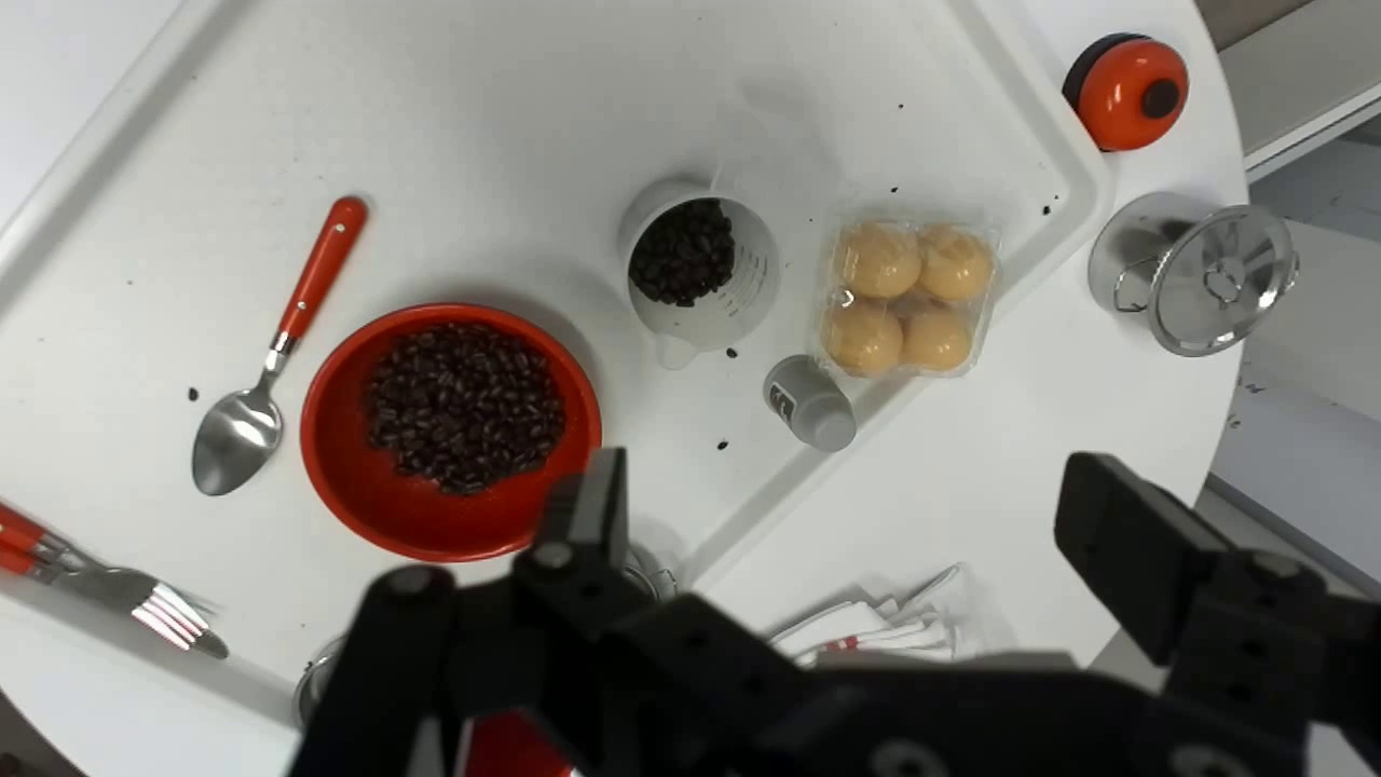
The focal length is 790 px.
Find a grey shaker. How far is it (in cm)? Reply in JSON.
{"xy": [809, 403], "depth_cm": 50.4}
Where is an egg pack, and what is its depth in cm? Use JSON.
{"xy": [911, 299], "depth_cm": 50.2}
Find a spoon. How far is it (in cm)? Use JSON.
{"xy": [240, 437], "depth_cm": 47.3}
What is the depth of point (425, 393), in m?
0.481
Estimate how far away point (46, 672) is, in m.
0.516
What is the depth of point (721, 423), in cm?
55.1
